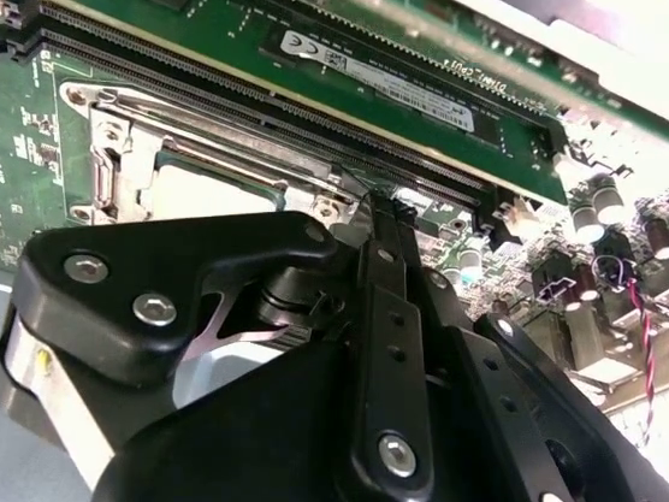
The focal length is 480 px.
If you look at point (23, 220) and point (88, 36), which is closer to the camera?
point (88, 36)

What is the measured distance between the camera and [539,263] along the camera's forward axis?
0.173 metres

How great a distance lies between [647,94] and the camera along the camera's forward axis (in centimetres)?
4.8

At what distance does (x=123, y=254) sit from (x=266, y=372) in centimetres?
3.1

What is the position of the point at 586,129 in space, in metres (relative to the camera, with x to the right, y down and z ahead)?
(0.069, -0.033, 0.129)

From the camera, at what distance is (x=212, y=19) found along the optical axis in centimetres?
9.8

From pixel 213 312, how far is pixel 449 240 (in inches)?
3.84

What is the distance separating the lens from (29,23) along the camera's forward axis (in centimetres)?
11.6

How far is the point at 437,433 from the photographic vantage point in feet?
0.257

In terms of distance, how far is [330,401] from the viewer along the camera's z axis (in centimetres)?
7.5

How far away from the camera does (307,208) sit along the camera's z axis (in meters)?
0.157

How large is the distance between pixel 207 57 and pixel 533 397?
3.77 inches

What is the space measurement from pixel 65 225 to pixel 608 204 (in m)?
0.197

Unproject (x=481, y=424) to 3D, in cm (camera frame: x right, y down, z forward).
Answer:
(2.4, 2.8, 7.6)

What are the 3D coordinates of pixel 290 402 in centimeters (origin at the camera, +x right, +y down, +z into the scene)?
(-0.7, 2.3, 7.2)

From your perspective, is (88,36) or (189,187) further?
(189,187)

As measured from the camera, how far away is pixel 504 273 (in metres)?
0.180

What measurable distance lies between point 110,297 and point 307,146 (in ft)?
0.274

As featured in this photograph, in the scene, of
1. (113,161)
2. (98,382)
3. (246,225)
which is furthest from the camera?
(113,161)

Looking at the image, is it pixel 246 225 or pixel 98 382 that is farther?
pixel 246 225

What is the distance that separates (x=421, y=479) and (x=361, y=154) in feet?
0.324

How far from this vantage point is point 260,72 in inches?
3.71

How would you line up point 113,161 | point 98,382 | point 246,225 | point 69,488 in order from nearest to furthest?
point 98,382 → point 246,225 → point 113,161 → point 69,488
